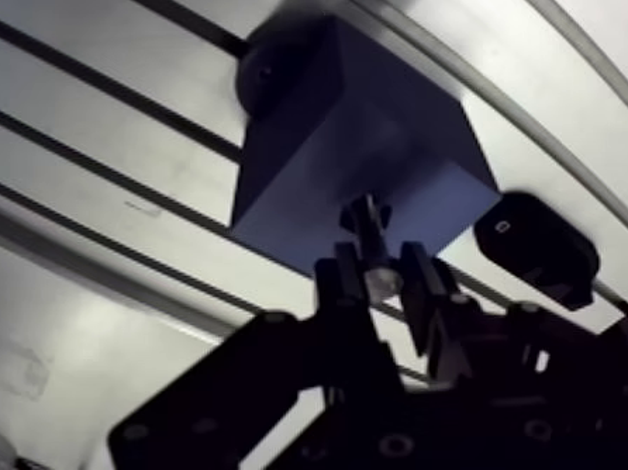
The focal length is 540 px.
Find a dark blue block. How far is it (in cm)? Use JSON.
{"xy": [359, 131], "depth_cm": 17.4}
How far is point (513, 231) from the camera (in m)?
0.28
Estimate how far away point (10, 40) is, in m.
0.23
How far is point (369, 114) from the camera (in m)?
0.17
